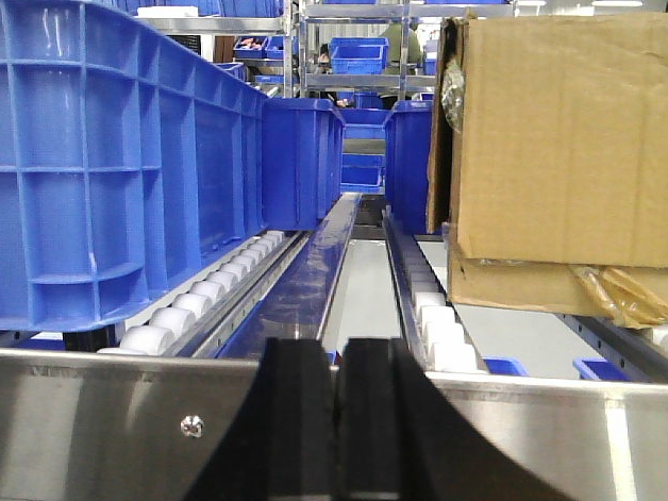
Q1. does point column 48, row 48 exceed 11 cm in distance from the camera
(Y/N)
A1. Y

Q2. does point column 569, row 100 exceed 80 cm in distance from the camera
(Y/N)
A2. N

Q3. does point column 64, row 178 exceed 60 cm in distance from the camera
(Y/N)
A3. N

Q4. does point column 367, row 448 exceed 15 cm in distance from the camera
(Y/N)
A4. N

Q5. does point column 201, row 324 exceed 50 cm in distance from the camera
(Y/N)
A5. N

Q6. does point column 188, row 457 exceed 10 cm in distance from the camera
(Y/N)
A6. Y

Q7. the depth at point column 405, row 445?
A7. around 8.3 cm

Q8. Measure the straight-line distance from point column 569, row 100 to point column 188, row 457.
A8. around 29.8 cm

